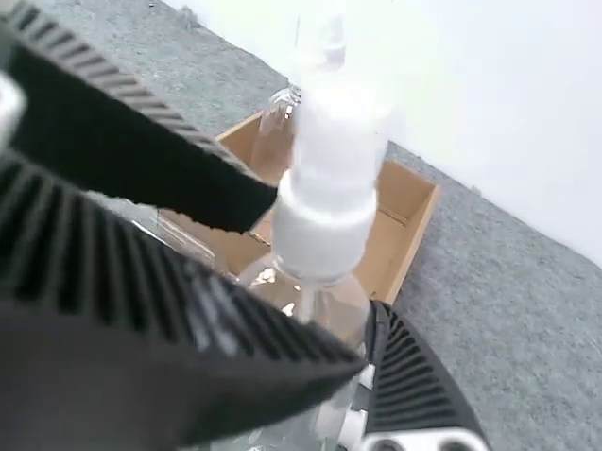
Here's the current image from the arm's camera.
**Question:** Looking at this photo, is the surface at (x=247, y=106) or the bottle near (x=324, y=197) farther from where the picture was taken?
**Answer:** the surface at (x=247, y=106)

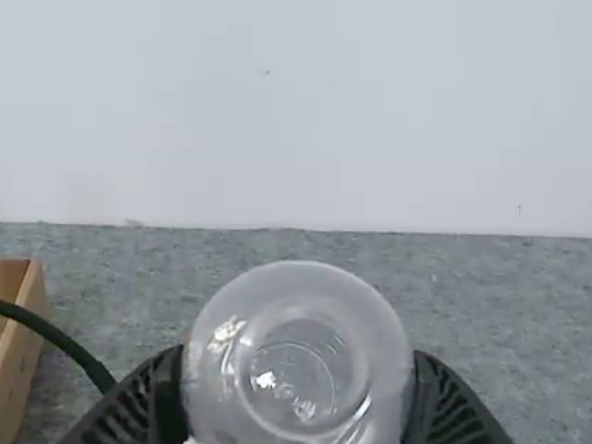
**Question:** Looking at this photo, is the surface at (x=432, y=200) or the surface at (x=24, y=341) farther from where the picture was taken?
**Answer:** the surface at (x=432, y=200)

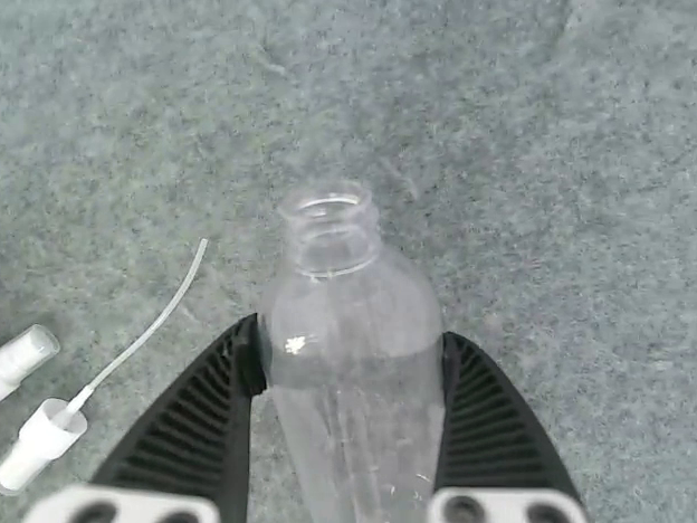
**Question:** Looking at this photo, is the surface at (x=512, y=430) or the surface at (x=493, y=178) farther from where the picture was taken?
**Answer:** the surface at (x=493, y=178)

